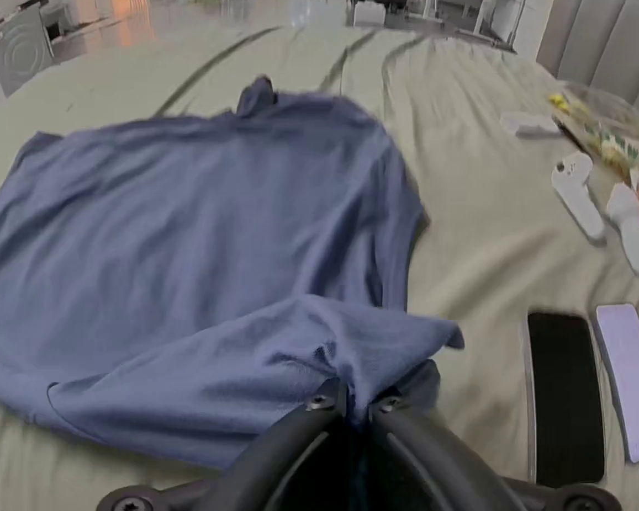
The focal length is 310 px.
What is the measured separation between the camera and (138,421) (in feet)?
0.512

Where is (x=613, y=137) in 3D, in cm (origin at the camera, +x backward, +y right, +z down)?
(-32.8, 46.9, -19.4)

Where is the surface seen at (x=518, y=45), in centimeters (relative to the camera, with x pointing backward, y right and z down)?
(-216.8, 186.8, -207.2)

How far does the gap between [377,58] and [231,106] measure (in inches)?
13.78

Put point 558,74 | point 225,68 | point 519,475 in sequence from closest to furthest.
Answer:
1. point 519,475
2. point 225,68
3. point 558,74

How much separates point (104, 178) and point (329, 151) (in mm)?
300

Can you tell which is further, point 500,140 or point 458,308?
point 500,140

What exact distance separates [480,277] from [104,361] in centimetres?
34.2

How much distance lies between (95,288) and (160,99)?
387mm

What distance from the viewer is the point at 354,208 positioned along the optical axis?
0.301 m

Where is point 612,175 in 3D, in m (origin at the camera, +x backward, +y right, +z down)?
(-0.367, 0.500, -0.139)

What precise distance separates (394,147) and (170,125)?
0.316 meters

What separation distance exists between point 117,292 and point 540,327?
38.5 centimetres

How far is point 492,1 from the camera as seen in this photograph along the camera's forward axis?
2.552 m

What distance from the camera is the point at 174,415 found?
0.503 feet

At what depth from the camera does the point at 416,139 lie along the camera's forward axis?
0.391 meters

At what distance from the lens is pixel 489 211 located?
1.033ft

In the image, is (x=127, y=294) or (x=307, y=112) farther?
(x=307, y=112)

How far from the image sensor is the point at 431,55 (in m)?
0.629

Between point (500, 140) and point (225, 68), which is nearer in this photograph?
point (500, 140)

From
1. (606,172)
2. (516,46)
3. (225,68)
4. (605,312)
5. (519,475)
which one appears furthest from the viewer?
(516,46)

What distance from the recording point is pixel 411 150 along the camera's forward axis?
0.376 metres

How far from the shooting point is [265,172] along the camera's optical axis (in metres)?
0.347
